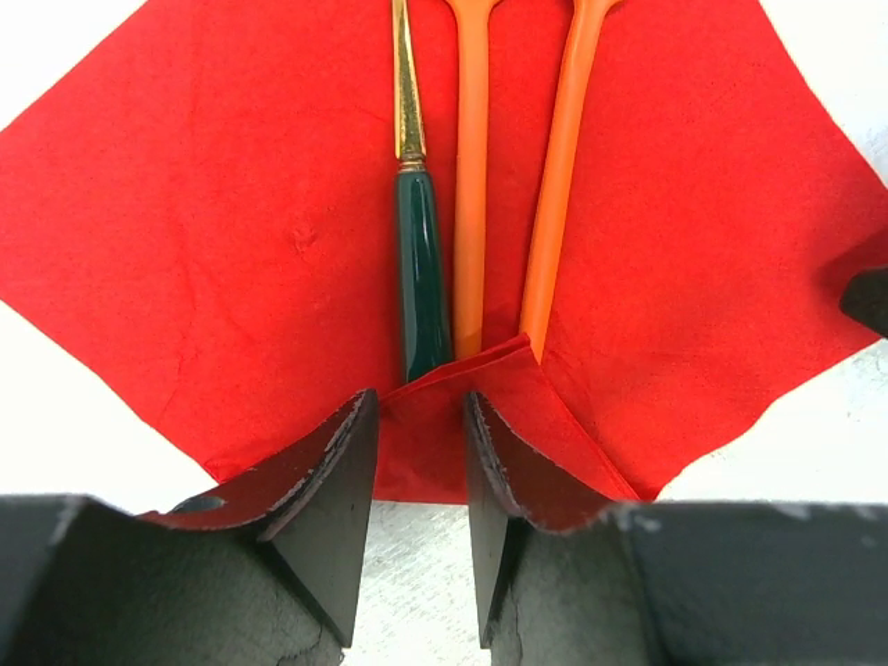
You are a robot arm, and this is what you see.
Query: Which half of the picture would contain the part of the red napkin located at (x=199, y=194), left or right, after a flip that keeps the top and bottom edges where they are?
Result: right
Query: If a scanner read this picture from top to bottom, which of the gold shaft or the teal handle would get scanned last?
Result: the teal handle
